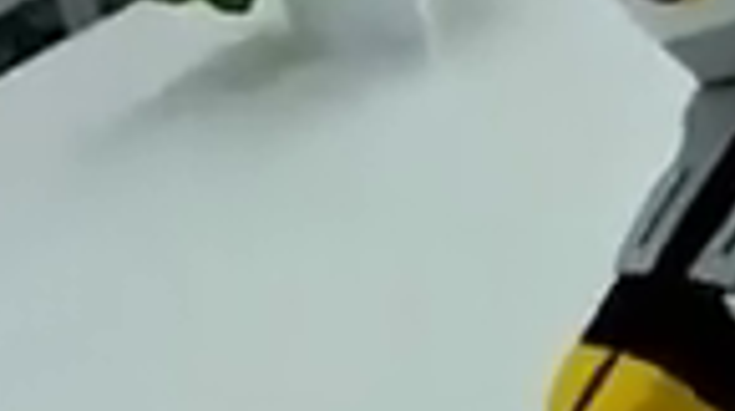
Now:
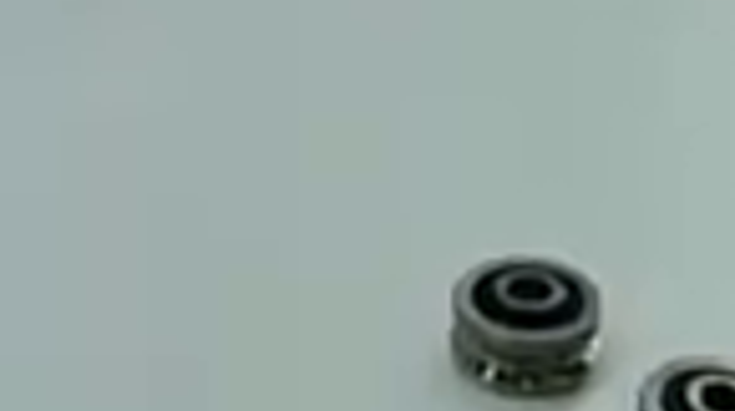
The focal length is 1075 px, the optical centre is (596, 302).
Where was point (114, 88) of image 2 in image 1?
out of view
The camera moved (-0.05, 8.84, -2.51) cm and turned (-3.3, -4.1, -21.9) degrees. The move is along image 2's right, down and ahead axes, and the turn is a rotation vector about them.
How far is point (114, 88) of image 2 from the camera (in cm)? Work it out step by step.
Match in image 1: out of view, so can't triangulate
Depth ≈ 42.3 cm
